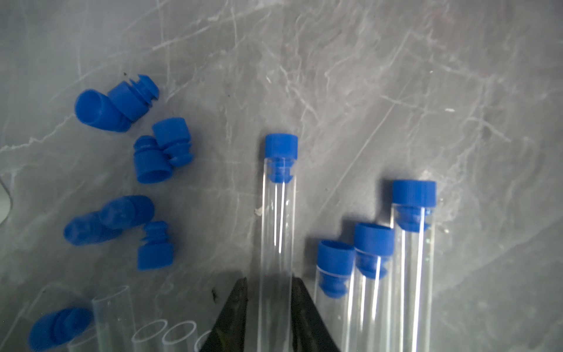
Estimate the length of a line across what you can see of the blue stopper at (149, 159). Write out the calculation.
Real span: about 1.5 cm
Edge pixels: (134, 162), (165, 156)
Span in the image = sqrt((165 - 134)^2 + (162 - 156)^2) = 32 px
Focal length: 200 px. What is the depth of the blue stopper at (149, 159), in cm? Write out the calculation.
Distance from the camera = focal length * real span / span in the image = 200 * 1.5 / 32 = 9.4 cm
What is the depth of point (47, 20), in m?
0.12
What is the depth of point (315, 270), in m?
0.10
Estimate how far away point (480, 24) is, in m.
0.09
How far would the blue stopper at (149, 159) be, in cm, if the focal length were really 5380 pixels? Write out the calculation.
Distance from the camera = focal length * real span / span in the image = 5380 * 1.5 / 32 = 252.2 cm
